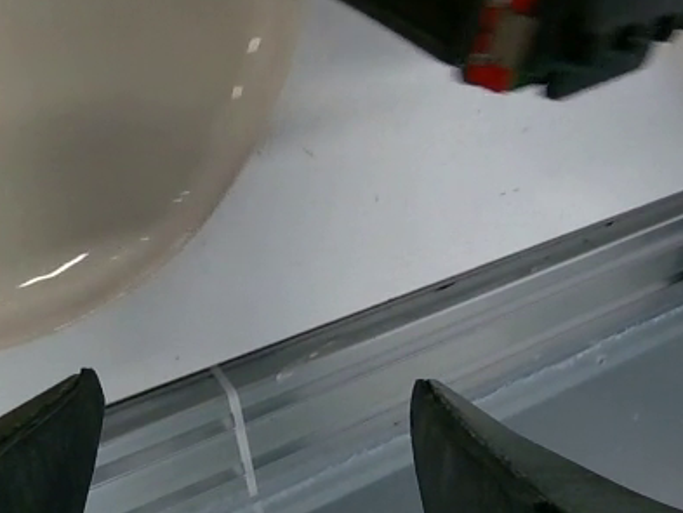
[request] The surface at (351, 435) or the surface at (150, 126), farther from camera?
[reply] The surface at (351, 435).
[request] Give me the depth of the surface at (80, 360). A rough figure will do. Spell it out.
[reply] Two hundred thirty-five millimetres.
[request] Camera-to-surface at (42, 200) range? A rough figure will do. Spell it out.
[reply] Two hundred seven millimetres.
